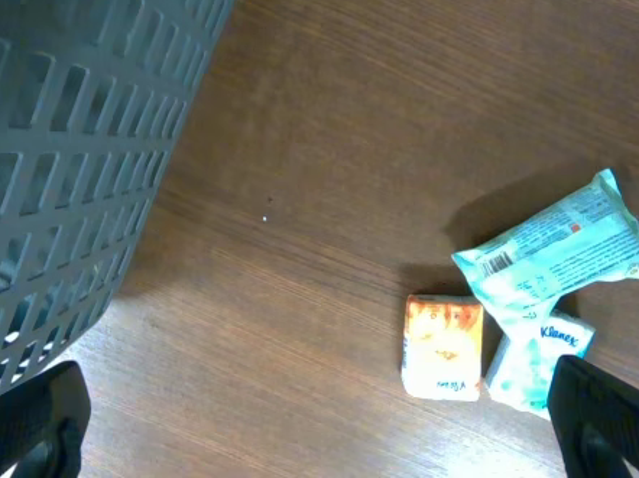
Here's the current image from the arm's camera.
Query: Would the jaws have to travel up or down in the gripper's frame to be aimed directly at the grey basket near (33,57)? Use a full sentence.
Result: In the gripper's frame, the vertical direction toward the grey basket near (33,57) is up.
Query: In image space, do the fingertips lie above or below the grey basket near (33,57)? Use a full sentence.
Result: The fingertips appear below the grey basket near (33,57) in the photo.
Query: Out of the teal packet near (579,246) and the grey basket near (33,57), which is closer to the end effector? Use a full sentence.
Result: The fingertips lie closer to one of the teal packet near (579,246) and the grey basket near (33,57): the grey basket.
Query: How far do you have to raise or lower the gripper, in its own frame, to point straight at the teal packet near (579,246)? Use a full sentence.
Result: The gripper's vertical error to the teal packet near (579,246), expressed in its own frame, is 0.085 m down.
